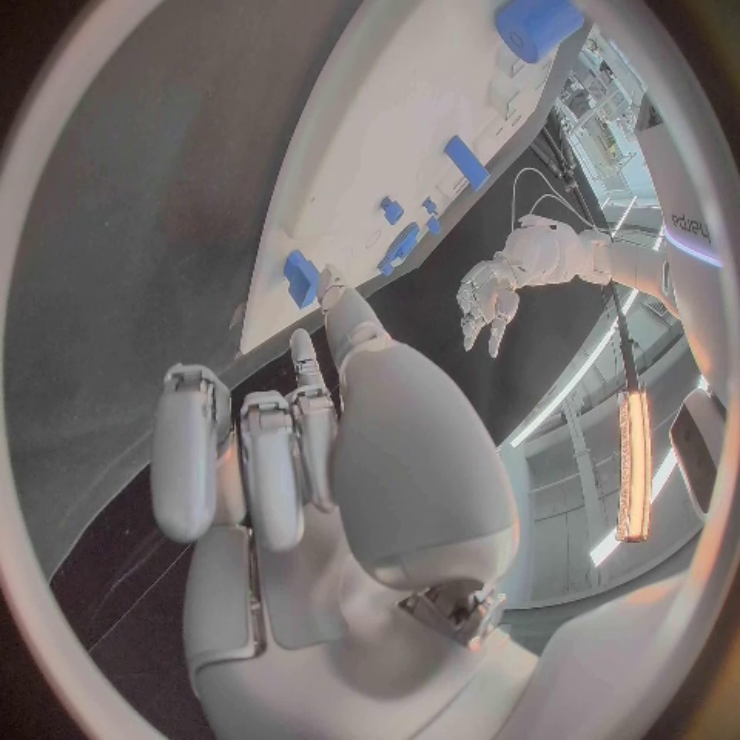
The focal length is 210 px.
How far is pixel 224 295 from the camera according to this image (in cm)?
10.6

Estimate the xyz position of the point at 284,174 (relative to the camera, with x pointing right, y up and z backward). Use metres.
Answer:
(-0.035, 0.071, -0.074)

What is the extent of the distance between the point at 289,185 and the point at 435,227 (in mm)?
330

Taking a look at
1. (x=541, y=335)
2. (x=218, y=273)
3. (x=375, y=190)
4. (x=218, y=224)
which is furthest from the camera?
(x=541, y=335)

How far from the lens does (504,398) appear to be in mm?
1151

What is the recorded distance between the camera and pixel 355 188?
9.6cm

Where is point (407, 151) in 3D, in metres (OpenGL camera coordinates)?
(0.027, 0.105, -0.098)

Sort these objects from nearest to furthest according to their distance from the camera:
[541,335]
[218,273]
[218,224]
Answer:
[218,224] < [218,273] < [541,335]

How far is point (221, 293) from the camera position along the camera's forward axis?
0.338ft

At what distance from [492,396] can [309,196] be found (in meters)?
1.40

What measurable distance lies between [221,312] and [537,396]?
1589mm

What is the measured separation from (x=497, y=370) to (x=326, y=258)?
127.8cm

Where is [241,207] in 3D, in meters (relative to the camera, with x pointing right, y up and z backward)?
(-0.055, 0.059, -0.073)

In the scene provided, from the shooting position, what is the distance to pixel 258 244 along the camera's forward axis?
0.10 metres

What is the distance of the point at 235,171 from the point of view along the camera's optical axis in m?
0.06

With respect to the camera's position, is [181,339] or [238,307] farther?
[238,307]

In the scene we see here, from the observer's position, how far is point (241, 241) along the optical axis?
0.291 ft

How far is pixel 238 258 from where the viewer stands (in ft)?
0.31

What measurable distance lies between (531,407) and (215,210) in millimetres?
1608

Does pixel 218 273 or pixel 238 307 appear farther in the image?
pixel 238 307

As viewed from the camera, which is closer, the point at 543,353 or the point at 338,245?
the point at 338,245

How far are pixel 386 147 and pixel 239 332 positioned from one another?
14.8 centimetres

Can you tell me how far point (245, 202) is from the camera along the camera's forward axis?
2.89 inches
